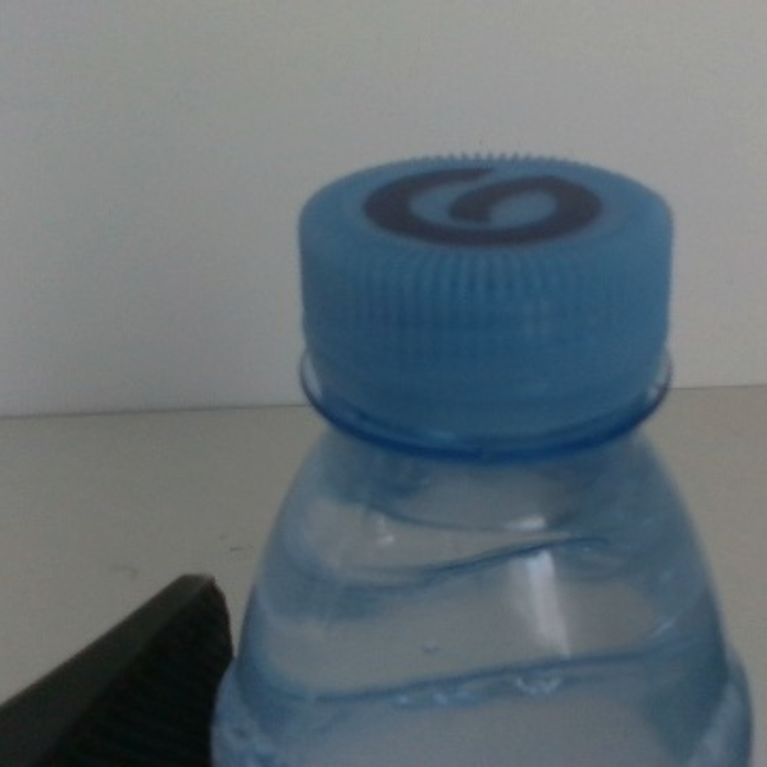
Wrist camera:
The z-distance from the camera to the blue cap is 0.35 m.
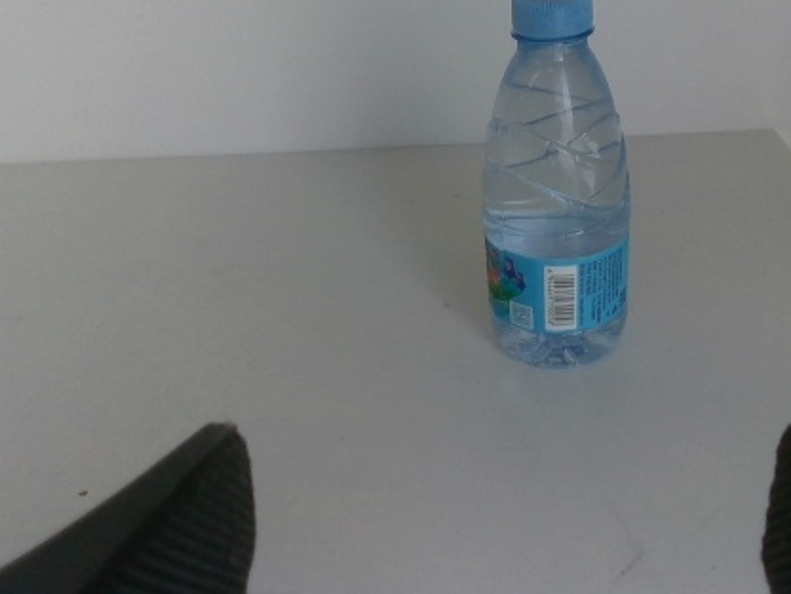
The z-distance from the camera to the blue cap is 0.32 m.
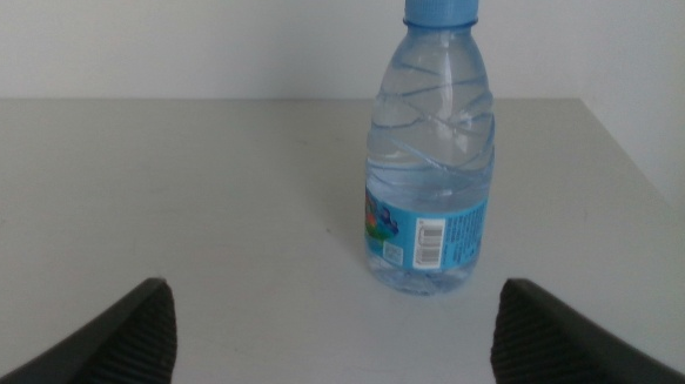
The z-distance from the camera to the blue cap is 0.22 m.
